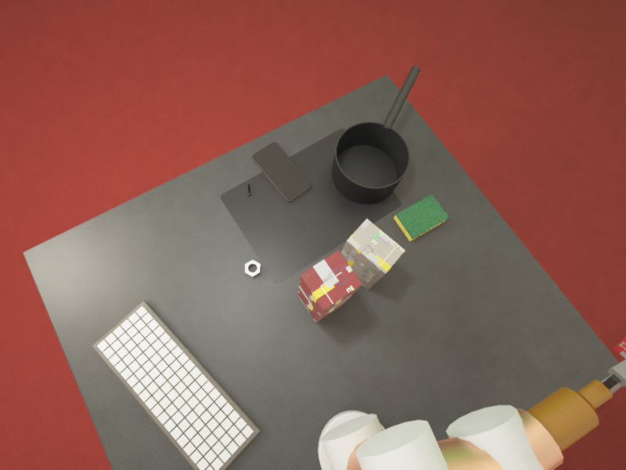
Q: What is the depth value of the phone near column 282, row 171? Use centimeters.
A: 91.0
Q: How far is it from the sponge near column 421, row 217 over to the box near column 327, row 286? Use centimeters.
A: 36.6
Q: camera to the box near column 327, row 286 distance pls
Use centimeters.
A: 62.0
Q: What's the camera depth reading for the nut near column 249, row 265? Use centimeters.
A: 83.0
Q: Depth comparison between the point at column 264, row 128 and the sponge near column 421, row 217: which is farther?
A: point at column 264, row 128
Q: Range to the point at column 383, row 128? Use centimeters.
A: 87.4
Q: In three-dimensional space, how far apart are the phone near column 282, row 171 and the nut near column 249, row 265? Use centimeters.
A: 24.4
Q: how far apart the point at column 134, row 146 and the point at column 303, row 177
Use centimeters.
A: 104.5
